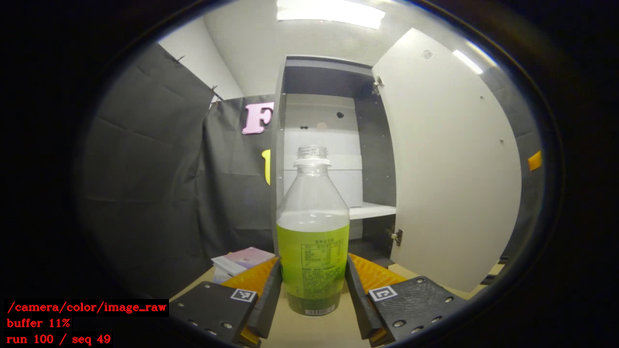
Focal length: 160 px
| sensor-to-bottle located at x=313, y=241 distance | 10.1 centimetres |
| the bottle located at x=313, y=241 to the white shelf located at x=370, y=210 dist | 40.1 centimetres |
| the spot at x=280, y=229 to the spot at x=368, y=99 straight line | 71.7 centimetres |
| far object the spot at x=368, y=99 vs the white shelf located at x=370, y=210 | the spot at x=368, y=99 |
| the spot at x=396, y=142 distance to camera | 43.6 centimetres |
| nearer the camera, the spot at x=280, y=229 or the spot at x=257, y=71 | the spot at x=280, y=229 |
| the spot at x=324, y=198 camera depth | 11.8 centimetres |
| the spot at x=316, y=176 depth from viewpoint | 12.7 centimetres |
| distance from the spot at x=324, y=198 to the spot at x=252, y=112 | 135.4 centimetres |
